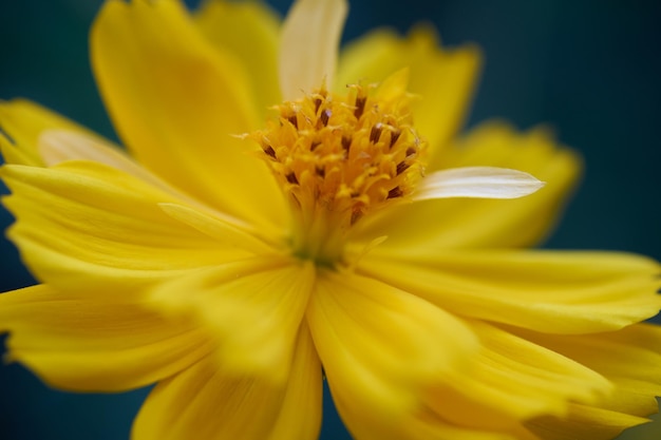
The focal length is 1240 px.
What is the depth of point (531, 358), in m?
0.07
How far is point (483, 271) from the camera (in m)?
0.09
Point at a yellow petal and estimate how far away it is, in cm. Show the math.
Location: (489, 212)
Endpoints: (366, 237), (575, 157)
Size in the image = sqrt((575 - 366)^2 + (237 - 157)^2) = 224 px
Physical size ≈ 1.7 cm
Distance from the camera = focal length * physical size / size in the image = 1240 * 1.7 / 224 = 9.4 cm
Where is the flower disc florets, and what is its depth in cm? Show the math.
Location: (340, 160)
Endpoints: (294, 249), (386, 91)
Size in the image = sqrt((386 - 294)^2 + (249 - 91)^2) = 183 px
Physical size ≈ 1.2 cm
Distance from the camera = focal length * physical size / size in the image = 1240 * 1.2 / 183 = 8.1 cm
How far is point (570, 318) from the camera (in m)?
0.07
